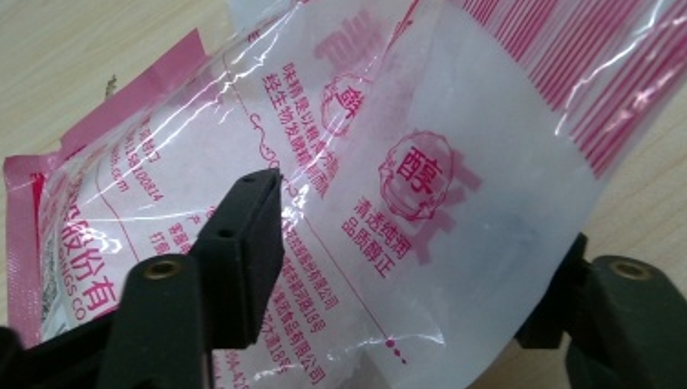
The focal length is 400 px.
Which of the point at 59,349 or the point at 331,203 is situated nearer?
the point at 59,349

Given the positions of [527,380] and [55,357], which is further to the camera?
[527,380]

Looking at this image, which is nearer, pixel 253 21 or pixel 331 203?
pixel 331 203

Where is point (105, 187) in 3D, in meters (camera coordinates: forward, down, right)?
(0.141, -0.003, -0.085)

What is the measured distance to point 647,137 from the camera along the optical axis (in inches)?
4.42

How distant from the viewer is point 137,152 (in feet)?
0.479

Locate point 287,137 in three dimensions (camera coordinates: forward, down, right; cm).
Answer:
(12.8, -1.8, -1.8)

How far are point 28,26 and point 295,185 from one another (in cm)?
23.4

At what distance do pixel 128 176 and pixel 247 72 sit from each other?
56 mm

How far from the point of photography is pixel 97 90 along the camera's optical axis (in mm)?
195

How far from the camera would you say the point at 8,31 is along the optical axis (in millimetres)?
243

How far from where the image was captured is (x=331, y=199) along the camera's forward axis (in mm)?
106

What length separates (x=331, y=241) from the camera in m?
0.100

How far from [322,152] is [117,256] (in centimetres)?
7.4

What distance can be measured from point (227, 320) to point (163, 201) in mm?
76

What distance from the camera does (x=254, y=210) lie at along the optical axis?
0.080 meters

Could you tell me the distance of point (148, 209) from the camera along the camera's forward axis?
0.134m
